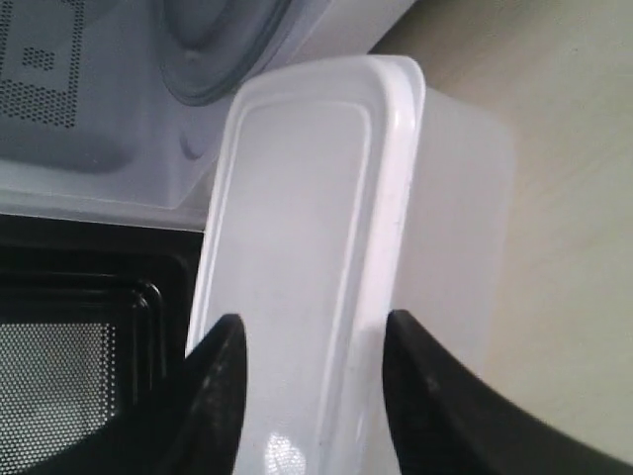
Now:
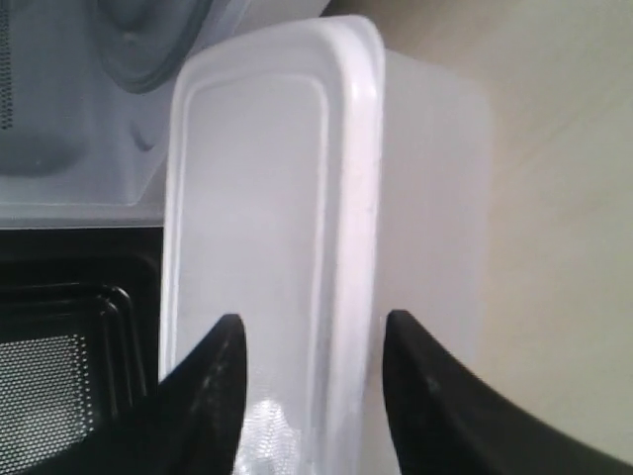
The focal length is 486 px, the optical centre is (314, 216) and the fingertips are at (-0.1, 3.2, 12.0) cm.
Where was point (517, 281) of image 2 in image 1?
[525, 301]
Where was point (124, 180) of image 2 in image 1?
[168, 185]
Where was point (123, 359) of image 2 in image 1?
[147, 352]
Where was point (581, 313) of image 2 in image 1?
[581, 332]
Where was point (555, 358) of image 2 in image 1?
[555, 371]
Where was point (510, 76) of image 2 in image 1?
[536, 119]
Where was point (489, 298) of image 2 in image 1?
[498, 315]
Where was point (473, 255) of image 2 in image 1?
[486, 276]
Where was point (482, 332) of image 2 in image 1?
[489, 346]
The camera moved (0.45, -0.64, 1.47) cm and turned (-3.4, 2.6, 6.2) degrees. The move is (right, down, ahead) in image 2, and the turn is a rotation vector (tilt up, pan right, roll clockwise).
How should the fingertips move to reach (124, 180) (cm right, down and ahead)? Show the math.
Same point in image 1: (168, 185)
Lens distortion: small
Without the rotation = (168, 185) rotated by (3.4, -2.6, -6.2) degrees = (139, 173)
Disparity in x = 139 - 124 = 15 px
Pixels from centre = 139 - 314 = -175 px
Depth = (focal length · move right - pixels from centre · move ahead) / disparity = (486 · 0.45 - (-175) · 1.47) / 15 = (218.7 - (-257.25)) / 15 = 475.95 / 15 = 31.7 cm
Right of the camera = (x - centre x) · depth / focal length = (124 - 314) · 31.7 / 486 = -12.4 cm
Down from the camera = (y - centre y) · depth / focal length = (180 - 216) · 31.7 / 486 = -2.3 cm
From the fingertips = (right, down, depth) - fingertips = (-12.4, -2.3, 31.7) - (-0.1, 3.2, 12.0) = (-12.3, -5.5, 19.7) cm
Between the fingers? no
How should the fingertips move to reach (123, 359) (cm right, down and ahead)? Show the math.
Same point in image 1: (147, 352)
Lens distortion: small
Without the rotation = (147, 352) rotated by (3.4, -2.6, -6.2) degrees = (139, 342)
Disparity in y = 342 - 359 = -17 px
Pixels from centre = 342 - 216 = 126 px
Depth = (focal length · move down - pixels from centre · move ahead) / disparity = (486 · (-0.64) - 126 · 1.47) / (-17) = (-311.04 - 185.22) / (-17) = -496.26 / (-17) = 29.2 cm
Right of the camera = (x - centre x) · depth / focal length = (123 - 314) · 29.2 / 486 = -11.5 cm
Down from the camera = (y - centre y) · depth / focal length = (359 - 216) · 29.2 / 486 = 8.6 cm
From the fingertips = (right, down, depth) - fingertips = (-11.5, 8.6, 29.2) - (-0.1, 3.2, 12.0) = (-11.4, 5.4, 17.2) cm
Between the fingers? no
